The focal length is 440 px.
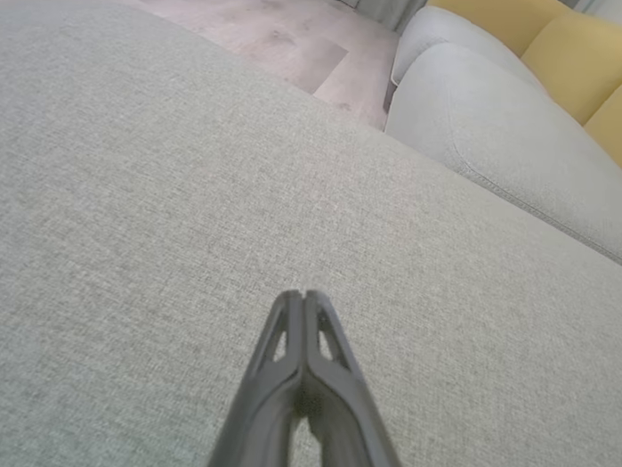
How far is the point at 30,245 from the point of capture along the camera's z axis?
0.517ft

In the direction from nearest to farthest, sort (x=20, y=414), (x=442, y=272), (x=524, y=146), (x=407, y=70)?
(x=20, y=414), (x=442, y=272), (x=524, y=146), (x=407, y=70)

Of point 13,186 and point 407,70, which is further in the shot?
point 407,70

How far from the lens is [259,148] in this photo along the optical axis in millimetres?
276

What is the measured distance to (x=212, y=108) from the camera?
0.292 m

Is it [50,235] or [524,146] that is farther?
[524,146]

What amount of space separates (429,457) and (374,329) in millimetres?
58

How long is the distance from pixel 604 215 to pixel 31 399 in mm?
751

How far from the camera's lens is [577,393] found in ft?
0.737

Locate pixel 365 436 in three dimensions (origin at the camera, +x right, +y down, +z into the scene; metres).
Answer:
(0.008, 0.031, 0.063)

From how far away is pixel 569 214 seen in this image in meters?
0.626

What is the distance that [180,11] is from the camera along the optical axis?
5.153ft

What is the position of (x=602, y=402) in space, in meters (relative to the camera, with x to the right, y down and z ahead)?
(0.158, 0.091, 0.229)

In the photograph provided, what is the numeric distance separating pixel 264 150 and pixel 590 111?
1677mm

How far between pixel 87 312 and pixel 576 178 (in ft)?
2.483

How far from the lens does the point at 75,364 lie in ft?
0.440

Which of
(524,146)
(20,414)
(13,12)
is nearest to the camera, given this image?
(20,414)

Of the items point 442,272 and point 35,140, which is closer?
point 35,140

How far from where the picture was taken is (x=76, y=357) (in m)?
0.136

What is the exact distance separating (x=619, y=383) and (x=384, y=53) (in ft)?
8.769

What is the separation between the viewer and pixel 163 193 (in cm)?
20.6

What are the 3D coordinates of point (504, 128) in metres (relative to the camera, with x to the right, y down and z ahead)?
(0.328, -0.176, 0.760)

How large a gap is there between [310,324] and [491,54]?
1845 mm
